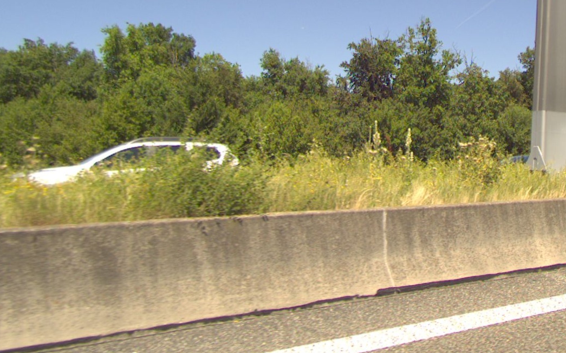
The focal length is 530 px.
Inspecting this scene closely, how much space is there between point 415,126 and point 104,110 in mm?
26192

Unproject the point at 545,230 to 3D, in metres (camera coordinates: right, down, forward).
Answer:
(3.17, 0.65, 6.09)

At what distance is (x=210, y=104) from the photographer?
46.6 metres

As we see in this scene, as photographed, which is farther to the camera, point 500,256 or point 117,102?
point 117,102

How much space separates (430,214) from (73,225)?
3251 mm

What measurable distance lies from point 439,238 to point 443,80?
52.7m

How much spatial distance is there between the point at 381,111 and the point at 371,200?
42.6 meters

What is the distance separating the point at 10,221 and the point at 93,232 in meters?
0.72

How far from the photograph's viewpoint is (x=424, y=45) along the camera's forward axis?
5619cm

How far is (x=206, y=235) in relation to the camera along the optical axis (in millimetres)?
4613

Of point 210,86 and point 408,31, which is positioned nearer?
point 210,86

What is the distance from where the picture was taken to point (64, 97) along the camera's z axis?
57978 mm

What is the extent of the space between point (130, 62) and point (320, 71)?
69.4 feet

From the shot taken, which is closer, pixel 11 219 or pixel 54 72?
pixel 11 219

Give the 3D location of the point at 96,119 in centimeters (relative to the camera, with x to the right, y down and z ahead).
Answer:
(-1494, -461, 4687)

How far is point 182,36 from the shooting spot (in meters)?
78.1

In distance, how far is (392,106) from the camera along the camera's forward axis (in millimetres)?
47942

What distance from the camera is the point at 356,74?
61.8 metres

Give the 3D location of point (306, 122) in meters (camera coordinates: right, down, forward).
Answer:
(2.13, -4.64, 47.68)

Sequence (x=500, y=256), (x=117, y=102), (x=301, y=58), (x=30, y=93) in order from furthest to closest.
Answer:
(x=30, y=93) → (x=301, y=58) → (x=117, y=102) → (x=500, y=256)

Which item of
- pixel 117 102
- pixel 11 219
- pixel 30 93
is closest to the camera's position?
pixel 11 219

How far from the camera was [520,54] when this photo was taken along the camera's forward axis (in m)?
67.9

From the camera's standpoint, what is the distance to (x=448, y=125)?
53596 millimetres
